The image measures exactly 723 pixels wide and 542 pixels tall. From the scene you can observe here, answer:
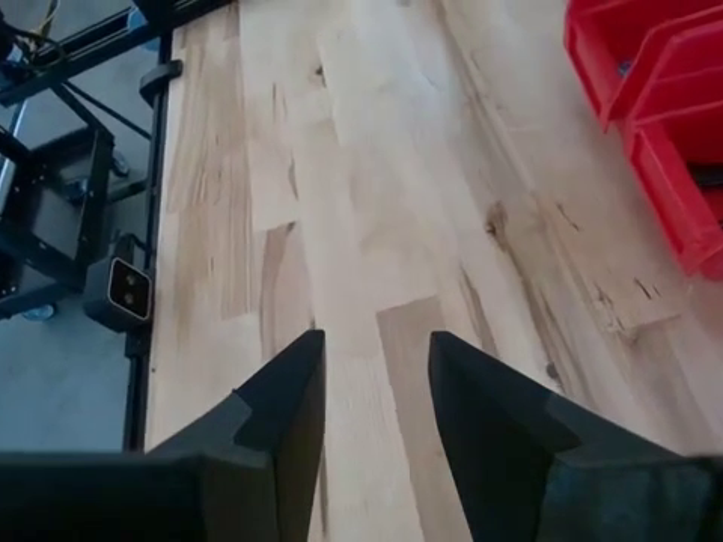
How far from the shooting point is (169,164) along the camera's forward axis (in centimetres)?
49.7

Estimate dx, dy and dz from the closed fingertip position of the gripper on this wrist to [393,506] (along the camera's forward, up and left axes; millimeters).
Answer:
(168, -115, -13)

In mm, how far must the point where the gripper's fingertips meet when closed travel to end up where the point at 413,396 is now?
205

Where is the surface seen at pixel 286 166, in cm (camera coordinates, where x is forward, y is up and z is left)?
(44.2, 9.5, 6.8)

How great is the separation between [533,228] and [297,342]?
276 millimetres

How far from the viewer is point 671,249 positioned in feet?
0.992

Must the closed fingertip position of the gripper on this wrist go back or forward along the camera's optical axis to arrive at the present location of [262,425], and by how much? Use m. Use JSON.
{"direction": "back", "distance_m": 0.046}

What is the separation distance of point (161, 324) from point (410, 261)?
0.684 feet

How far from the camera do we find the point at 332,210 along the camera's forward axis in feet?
1.306

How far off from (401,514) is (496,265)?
6.50 inches

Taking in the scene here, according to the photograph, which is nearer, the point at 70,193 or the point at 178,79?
the point at 178,79

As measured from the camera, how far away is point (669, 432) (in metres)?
0.258

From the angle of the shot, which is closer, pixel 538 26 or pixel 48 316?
pixel 538 26

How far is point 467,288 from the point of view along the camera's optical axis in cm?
32.9

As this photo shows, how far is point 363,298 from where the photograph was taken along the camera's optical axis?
34.8 centimetres

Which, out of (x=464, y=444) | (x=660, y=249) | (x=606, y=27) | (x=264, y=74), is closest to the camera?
(x=464, y=444)

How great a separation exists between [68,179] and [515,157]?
2.230 m

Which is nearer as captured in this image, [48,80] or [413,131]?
[413,131]

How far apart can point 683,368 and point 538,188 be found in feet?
0.475

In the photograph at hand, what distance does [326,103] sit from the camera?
1.537ft

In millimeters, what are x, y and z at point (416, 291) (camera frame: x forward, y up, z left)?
(339, -14, -37)

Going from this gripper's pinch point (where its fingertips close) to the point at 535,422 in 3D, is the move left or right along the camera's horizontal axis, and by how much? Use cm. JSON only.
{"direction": "right", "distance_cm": 1.9}

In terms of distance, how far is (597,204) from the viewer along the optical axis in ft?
1.087

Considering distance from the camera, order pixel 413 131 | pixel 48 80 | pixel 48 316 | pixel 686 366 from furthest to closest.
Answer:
pixel 48 316 > pixel 48 80 > pixel 413 131 > pixel 686 366

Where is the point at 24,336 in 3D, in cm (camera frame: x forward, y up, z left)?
(192.5, -26.9, 138.4)

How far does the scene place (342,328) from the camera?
1.120 feet

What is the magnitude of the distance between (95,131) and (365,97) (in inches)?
86.14
